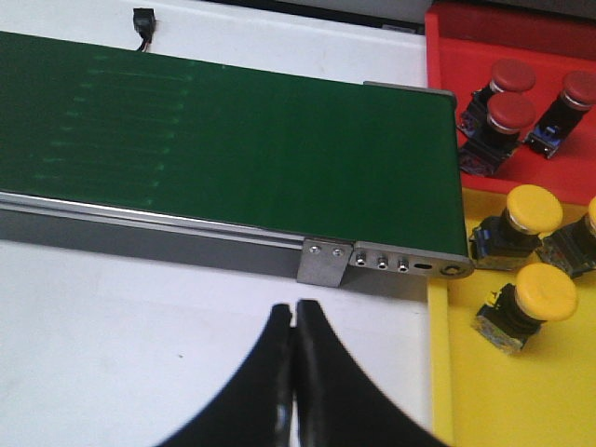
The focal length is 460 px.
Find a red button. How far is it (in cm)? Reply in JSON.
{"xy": [509, 109], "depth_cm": 36.4}
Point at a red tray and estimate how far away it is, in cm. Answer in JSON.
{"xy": [468, 36], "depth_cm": 52.6}
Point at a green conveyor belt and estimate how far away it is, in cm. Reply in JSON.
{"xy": [106, 126], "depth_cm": 33.2}
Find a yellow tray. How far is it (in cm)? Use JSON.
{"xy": [528, 398], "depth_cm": 32.1}
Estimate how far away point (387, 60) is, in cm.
50.1
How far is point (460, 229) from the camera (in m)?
0.311
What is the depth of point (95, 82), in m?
0.353
